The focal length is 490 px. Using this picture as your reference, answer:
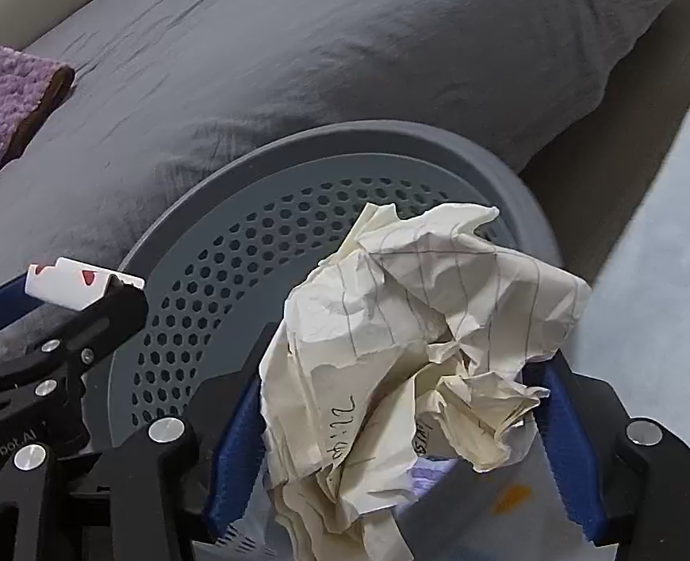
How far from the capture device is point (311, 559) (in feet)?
0.33

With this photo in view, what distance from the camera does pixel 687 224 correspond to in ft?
0.60

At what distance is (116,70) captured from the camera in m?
0.57

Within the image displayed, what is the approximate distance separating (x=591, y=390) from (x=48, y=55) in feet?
5.05

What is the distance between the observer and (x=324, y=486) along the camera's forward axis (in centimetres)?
9.9

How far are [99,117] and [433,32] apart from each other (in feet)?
1.20

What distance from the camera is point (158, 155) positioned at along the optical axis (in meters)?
0.37

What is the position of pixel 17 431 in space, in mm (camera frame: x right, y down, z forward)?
(-91, 44, 108)

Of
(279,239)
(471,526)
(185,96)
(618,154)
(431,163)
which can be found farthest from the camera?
(618,154)

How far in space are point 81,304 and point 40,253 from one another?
232 millimetres

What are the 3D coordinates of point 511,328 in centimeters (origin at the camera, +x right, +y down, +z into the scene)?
(3.4, 1.0, 9.7)

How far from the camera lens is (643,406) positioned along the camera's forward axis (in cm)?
15.2

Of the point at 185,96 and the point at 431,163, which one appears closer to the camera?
the point at 431,163

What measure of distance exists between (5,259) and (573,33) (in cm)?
69.0

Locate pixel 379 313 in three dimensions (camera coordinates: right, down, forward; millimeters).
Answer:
(7, 7, 100)

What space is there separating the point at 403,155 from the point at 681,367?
0.19 metres

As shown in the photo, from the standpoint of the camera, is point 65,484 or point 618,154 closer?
point 65,484

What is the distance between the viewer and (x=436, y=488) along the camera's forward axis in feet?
0.48

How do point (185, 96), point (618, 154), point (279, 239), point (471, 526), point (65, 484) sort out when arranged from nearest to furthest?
point (65, 484) < point (471, 526) < point (279, 239) < point (185, 96) < point (618, 154)

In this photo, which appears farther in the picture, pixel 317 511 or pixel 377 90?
pixel 377 90

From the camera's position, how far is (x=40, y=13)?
158.4 centimetres

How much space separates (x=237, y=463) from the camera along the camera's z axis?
8.4 centimetres

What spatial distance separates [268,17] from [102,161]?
22.9 cm
